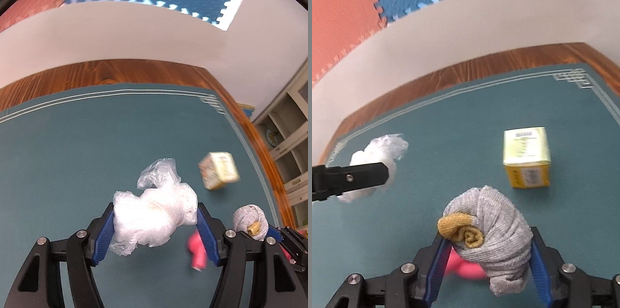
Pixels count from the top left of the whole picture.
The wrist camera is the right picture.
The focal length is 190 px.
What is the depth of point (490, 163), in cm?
25.0
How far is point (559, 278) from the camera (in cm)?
7.0
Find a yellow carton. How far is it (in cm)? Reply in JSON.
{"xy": [527, 157], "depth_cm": 18.2}
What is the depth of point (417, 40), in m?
0.436
